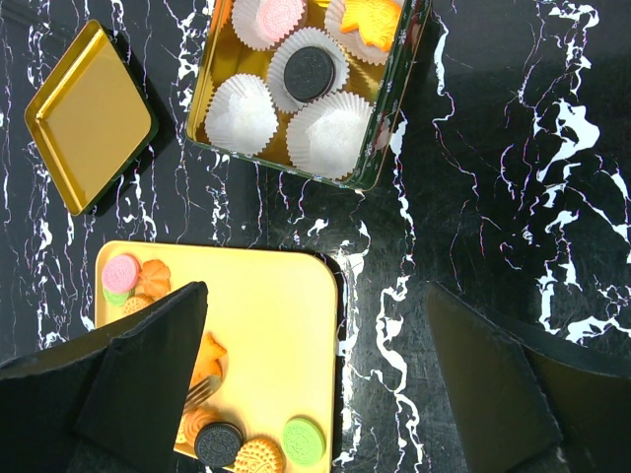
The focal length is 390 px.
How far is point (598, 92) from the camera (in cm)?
26.2
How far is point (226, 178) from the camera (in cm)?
39.2
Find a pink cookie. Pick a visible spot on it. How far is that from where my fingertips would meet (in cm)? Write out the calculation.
Where the fingertips would meet: pixel (314, 291), depth ≈ 14.9 cm
Pink cookie: pixel (119, 275), depth ≈ 43.4 cm
Forward = object depth - fingertip depth = 43.4 - 14.9 = 28.5 cm
Right of the fingertips ≈ -22.4 cm
Down from the fingertips ≈ 2.0 cm
Total distance = √(forward² + right² + down²) = √(28.5² + (-22.4)² + 2.0²) = 36.3 cm
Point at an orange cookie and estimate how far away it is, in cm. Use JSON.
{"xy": [154, 276], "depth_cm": 41.8}
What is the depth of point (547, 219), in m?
0.276
